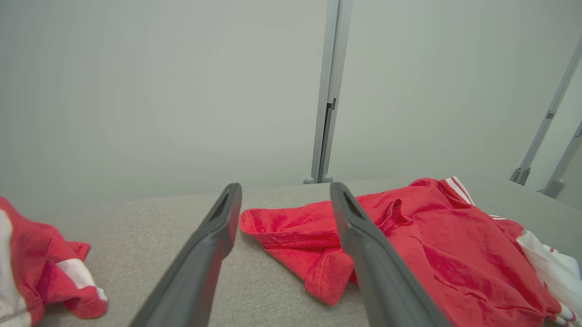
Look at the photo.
Check the photo: how much farther is point [362, 119] than the shirt at [432, 236], in m?
About 0.459 meters.
Relative to the camera, is point [429, 229] farther off than point [80, 88]?
No.
Can you tell if point [502, 136] is more than 0.37 meters away from the camera?
Yes.
Is point [148, 316] nearer to the camera than point [47, 304], or the other way round?
Point [148, 316].
